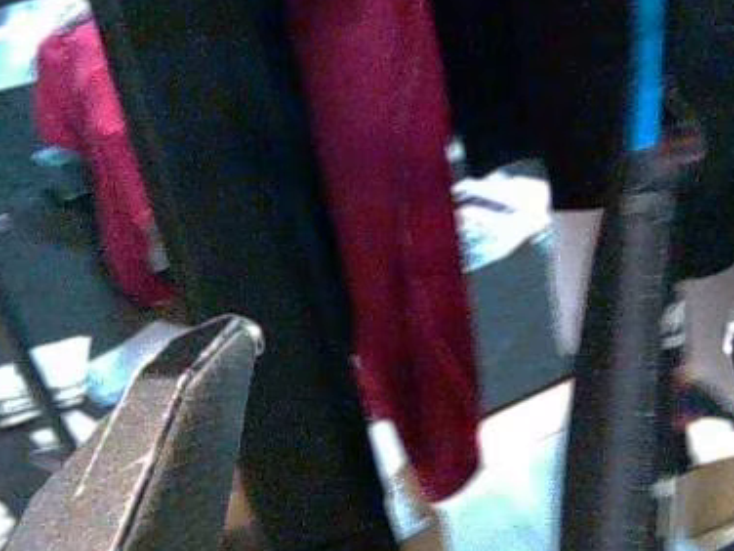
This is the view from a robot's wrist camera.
Prompt: Between the point at (649, 348) and the point at (174, 405), which is nearer the lens?
Response: the point at (174, 405)

Prompt: Where along the depth axis is the point at (617, 237), counting from the camera? A rough figure will do.
Response: approx. 19 centimetres

Prompt: What's the straight distance from the point at (617, 237) over to the point at (225, 387)? A rough figure will do.
Response: approx. 12 centimetres

Prompt: The point at (225, 387) vs the point at (159, 491), which is nearer the lens?
Response: the point at (159, 491)

